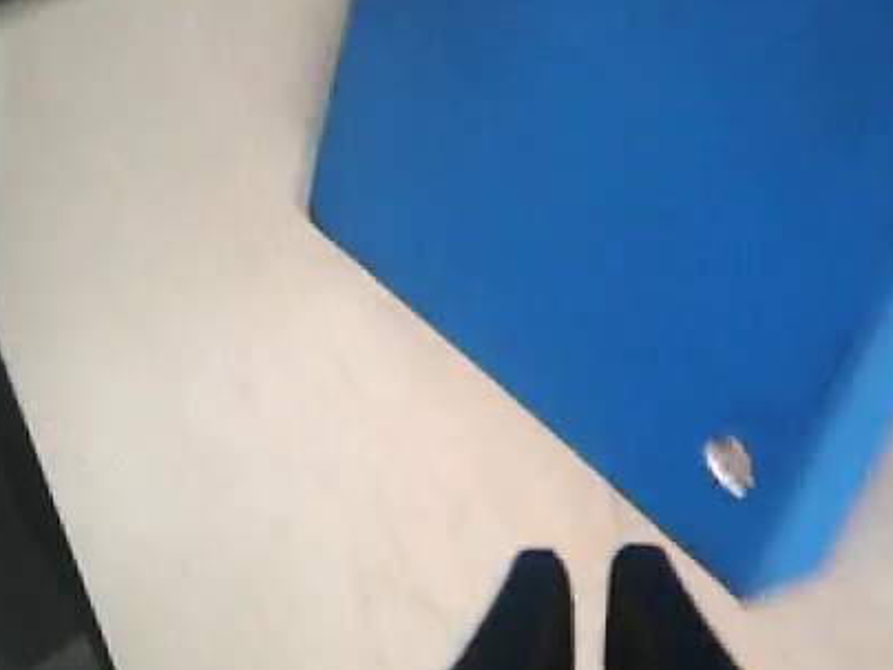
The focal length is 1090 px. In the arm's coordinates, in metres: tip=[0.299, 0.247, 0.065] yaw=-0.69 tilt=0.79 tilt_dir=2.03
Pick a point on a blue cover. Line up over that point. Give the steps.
Blue cover: at (692, 122)
Where the gripper would land: (870, 527)
Gap right in the image ≈ -0.024 m
Gap up in the image ≈ 0.062 m
Image right, in the arm's axes = (cos(yaw), sin(yaw)) = (cos(-0.69), sin(-0.69)) = (0.771, -0.637)
Image up, in the arm's axes = (-sin(yaw), cos(yaw)) = (0.637, 0.771)
Move = gap right * image right + gap up * image up = -0.024 * (0.771, -0.637) + 0.062 * (0.637, 0.771) = (0.021, 0.063) m
New position = tip + move = (0.299, 0.247) + (0.021, 0.063) = (0.320, 0.310) m
Length of the move = sqrt(0.021^2 + 0.063^2) = 0.066 m
Lined up already (within 0.02 m)? 0.066 >= 0.02, so no
